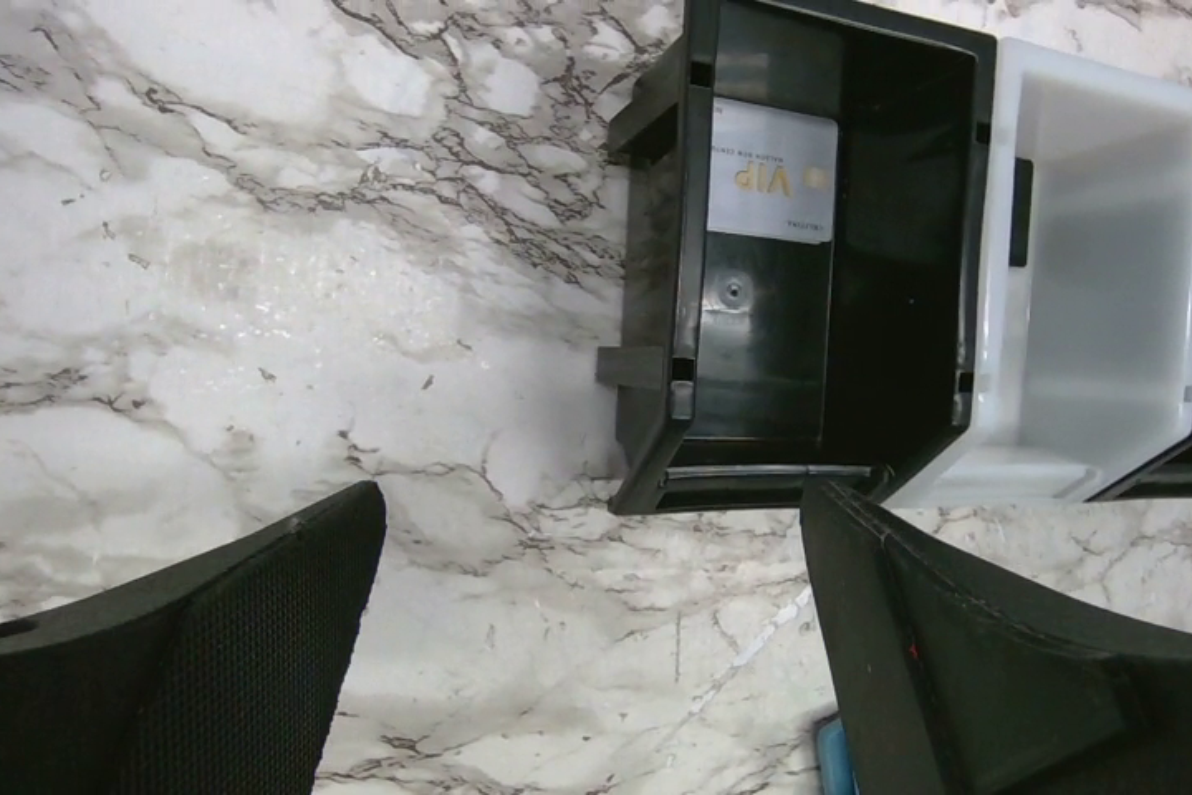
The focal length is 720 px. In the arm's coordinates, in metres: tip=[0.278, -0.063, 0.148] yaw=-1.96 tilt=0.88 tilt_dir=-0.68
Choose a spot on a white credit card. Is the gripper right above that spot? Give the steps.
White credit card: pixel (773, 144)
Going straight down, the gripper lands at: (485, 436)
Gap right in the image ≈ 0.123 m
Gap up in the image ≈ 0.123 m
Image right, in the arm's axes = (cos(yaw), sin(yaw)) = (cos(-1.96), sin(-1.96)) = (-0.379, -0.925)
Image up, in the arm's axes = (-sin(yaw), cos(yaw)) = (0.925, -0.379)
Move = gap right × image right + gap up × image up = 0.123 × (-0.379, -0.925) + 0.123 × (0.925, -0.379) = (0.067, -0.160) m
New position = tip + move = (0.278, -0.063) + (0.067, -0.160) = (0.345, -0.223) m
Length of the move = √(0.067² + (-0.160)²) = 0.173 m
Lined up (within 0.02 m)? 0.173 ≥ 0.02, so no
